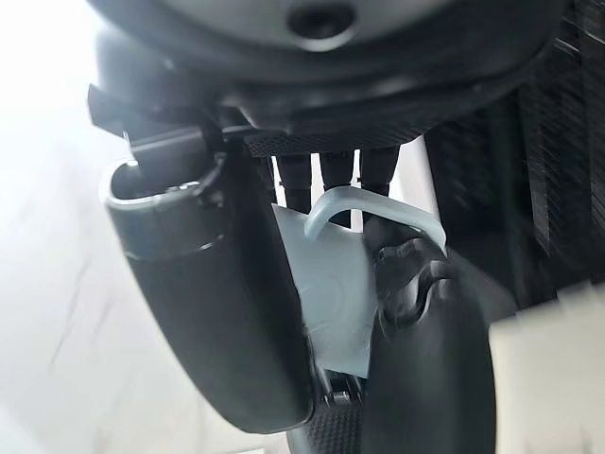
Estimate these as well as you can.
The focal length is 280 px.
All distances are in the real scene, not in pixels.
**dist the spot at pixel (444, 437) to the spot at pixel (301, 163)?**
about 11 cm

**how far is the spot at pixel (203, 392) from the spot at pixel (303, 183) in real life**
about 9 cm

**how far away is the spot at pixel (273, 237) from the spot at pixel (408, 375)**
about 5 cm

**camera to the spot at pixel (301, 163) distance pls**
about 13 cm

**Does the camera see the spot at pixel (303, 183) at a greater distance than the spot at pixel (273, 237)? Write 1 for yes and 0 for no.**
1

**I need to know: is the spot at pixel (444, 437) over 20 cm from the camera? Write 1 for yes and 0 for no.**
0

**how far away is the spot at pixel (203, 392) from the camera in this shot**
about 8 cm

**What depth does the camera see the spot at pixel (408, 375) at?**
about 8 cm

